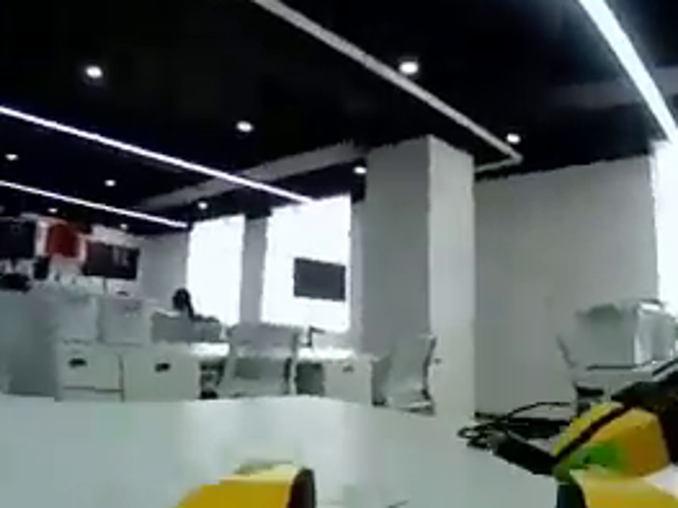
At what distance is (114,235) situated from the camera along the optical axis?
616.4 cm

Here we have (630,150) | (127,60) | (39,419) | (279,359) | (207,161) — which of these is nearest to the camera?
(39,419)

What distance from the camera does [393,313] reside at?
14.654 ft

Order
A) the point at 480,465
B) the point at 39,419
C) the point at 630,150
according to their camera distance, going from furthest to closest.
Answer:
the point at 630,150
the point at 39,419
the point at 480,465

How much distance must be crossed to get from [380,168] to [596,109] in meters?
1.919

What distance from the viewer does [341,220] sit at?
5814 mm

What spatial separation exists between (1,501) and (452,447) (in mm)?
464

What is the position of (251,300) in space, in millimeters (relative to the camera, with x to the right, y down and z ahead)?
(-969, 513, 5930)

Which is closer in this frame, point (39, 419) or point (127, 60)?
point (39, 419)

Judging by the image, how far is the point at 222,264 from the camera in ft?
19.800

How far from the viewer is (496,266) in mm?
5124

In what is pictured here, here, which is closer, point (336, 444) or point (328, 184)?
point (336, 444)

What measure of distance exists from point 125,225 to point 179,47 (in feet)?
10.965

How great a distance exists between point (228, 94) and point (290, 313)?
103.23 inches

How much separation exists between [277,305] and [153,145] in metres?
2.146

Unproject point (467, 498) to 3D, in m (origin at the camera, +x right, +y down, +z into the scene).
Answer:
(0.096, 0.197, 0.394)

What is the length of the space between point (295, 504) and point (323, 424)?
2.251 ft

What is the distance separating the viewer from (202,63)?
3577 millimetres

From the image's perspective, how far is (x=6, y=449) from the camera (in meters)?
0.549

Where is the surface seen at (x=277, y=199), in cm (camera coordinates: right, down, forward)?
(-69.4, -59.3, 602.3)

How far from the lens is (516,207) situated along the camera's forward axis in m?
5.032

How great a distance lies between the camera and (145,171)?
543.5 cm
